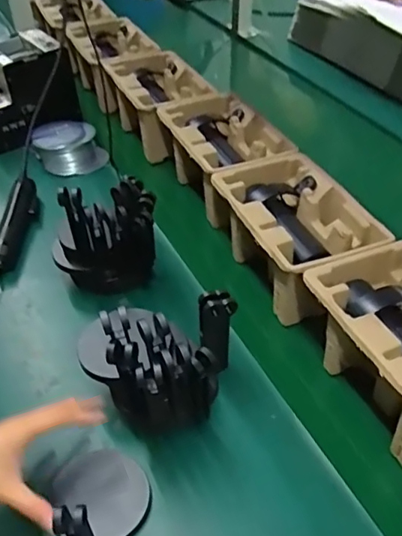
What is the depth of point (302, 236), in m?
0.656
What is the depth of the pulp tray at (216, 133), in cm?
87.7
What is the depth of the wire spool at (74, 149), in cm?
97.2
